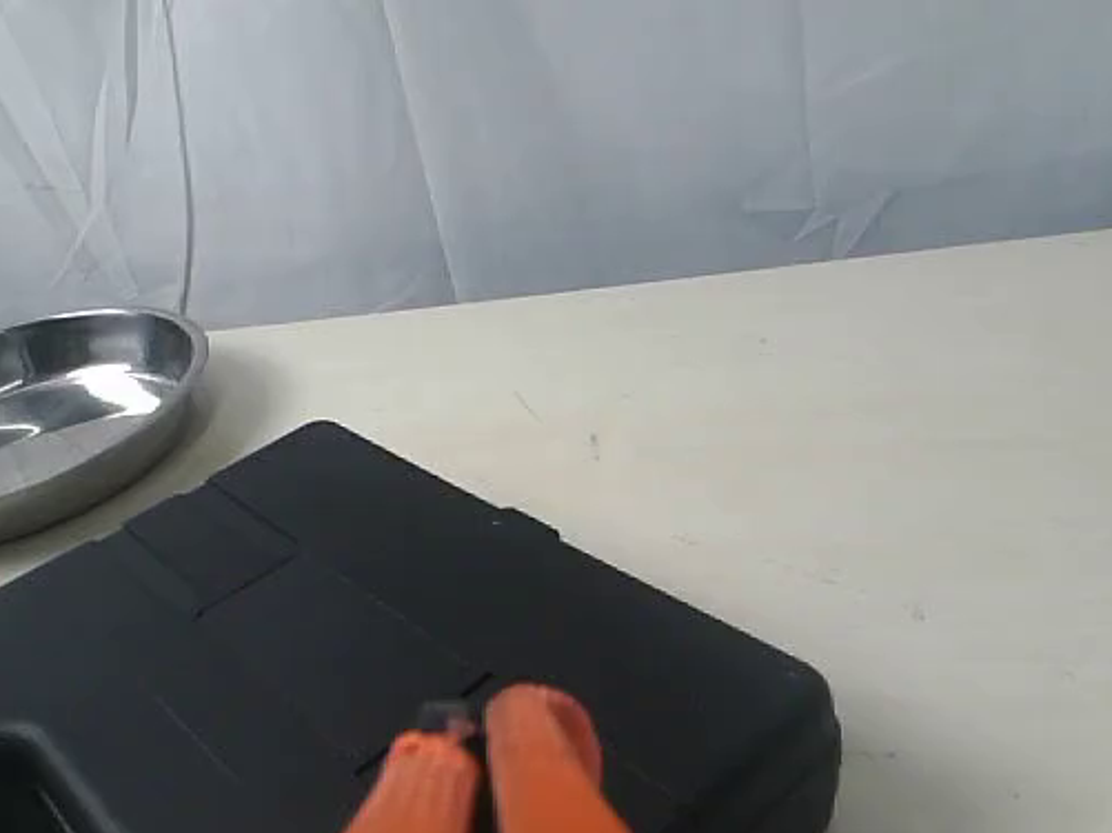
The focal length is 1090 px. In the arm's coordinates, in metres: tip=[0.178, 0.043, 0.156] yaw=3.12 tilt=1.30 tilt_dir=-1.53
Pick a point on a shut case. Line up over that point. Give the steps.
Shut case: pixel (338, 600)
Going straight down, the gripper lands: below the picture
Error right in the picture ~ -0.072 m
Error up in the picture ~ 0.178 m
Picture right, in the arm's axes = (cos(yaw), sin(yaw)) = (cos(3.12), sin(3.12)) = (-1.000, 0.022)
Picture up, in the arm's axes = (-sin(yaw), cos(yaw)) = (-0.022, -1.000)
Move = error right * picture right + error up * picture up = -0.072 * (-1.000, 0.022) + 0.178 * (-0.022, -1.000) = (0.068, -0.180) m
Target = tip + move = (0.178, 0.043) + (0.068, -0.180) = (0.246, -0.137) m
Length of the move = sqrt(0.068**2 + (-0.180)**2) = 0.192 m
Lined up already (within 0.02 m)? 0.192 >= 0.02, so no
